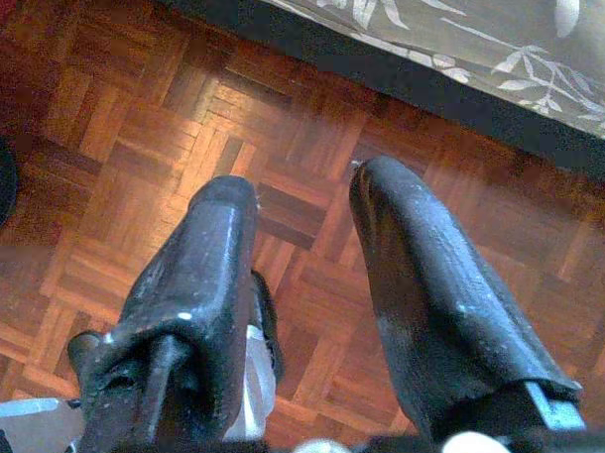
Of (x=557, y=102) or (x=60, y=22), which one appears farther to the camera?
(x=60, y=22)

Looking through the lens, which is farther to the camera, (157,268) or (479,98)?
(479,98)

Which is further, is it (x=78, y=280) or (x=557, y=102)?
(x=78, y=280)

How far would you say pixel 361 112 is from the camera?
0.66 m

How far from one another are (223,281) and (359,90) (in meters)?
0.65

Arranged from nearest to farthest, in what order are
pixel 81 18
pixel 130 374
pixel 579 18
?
pixel 130 374 → pixel 579 18 → pixel 81 18

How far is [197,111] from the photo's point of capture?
26.23 inches

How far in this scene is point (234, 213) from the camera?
0.239 feet

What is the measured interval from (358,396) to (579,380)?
0.39m

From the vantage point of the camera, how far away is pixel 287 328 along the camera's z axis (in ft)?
2.27

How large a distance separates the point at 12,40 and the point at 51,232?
0.33 m

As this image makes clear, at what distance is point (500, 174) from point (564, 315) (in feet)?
0.90

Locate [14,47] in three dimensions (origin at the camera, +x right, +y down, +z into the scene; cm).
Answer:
(-48.5, -30.2, 66.5)

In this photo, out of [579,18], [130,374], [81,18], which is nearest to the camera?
[130,374]

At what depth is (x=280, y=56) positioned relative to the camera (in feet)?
2.16

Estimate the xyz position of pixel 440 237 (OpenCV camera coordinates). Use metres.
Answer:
(0.022, 0.002, 0.064)

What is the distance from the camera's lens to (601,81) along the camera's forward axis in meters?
0.39

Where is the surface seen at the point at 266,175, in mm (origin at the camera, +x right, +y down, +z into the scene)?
(-62, -85, 674)

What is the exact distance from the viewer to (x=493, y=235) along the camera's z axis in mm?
683

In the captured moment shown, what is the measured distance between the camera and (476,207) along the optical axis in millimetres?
679

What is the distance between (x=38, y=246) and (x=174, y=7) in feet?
1.52

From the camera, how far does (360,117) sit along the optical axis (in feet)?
2.18

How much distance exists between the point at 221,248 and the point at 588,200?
0.79 m
